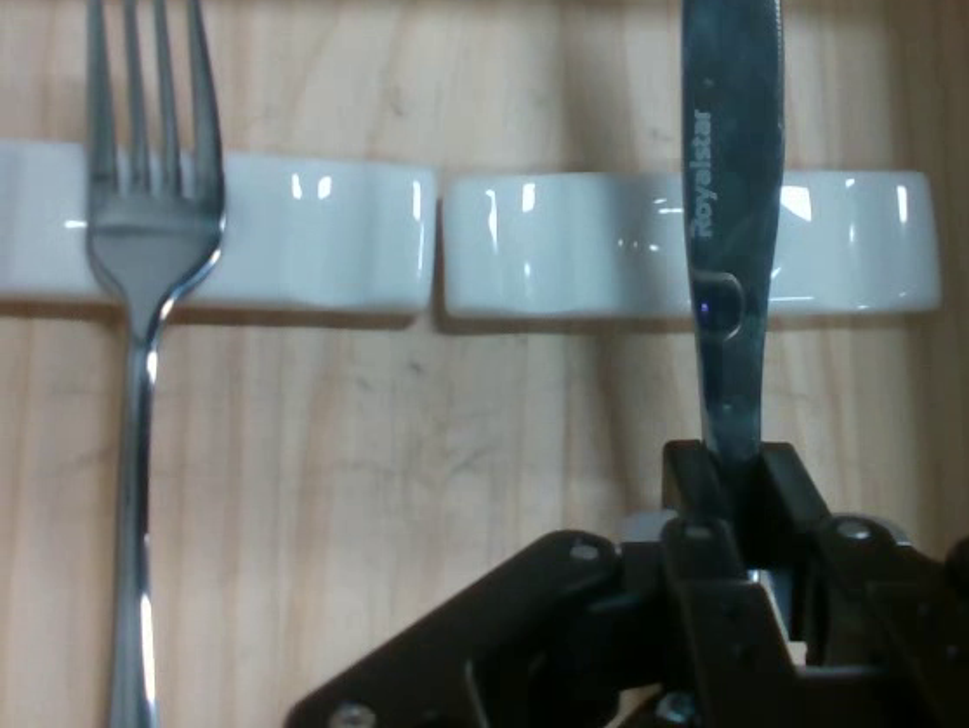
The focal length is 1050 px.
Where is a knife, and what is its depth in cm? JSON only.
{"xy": [728, 155], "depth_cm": 16.8}
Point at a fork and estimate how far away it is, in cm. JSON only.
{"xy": [151, 242], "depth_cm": 22.2}
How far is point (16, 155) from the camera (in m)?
0.23
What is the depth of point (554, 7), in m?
0.26
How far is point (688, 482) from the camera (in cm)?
16.2
